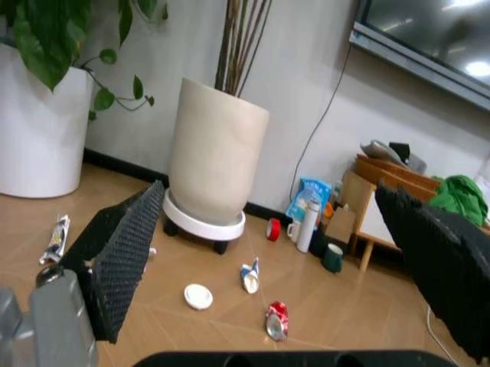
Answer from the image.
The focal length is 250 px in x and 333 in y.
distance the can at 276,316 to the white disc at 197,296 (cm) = 25.9
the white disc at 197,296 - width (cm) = 9.3
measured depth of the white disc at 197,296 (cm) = 80.1
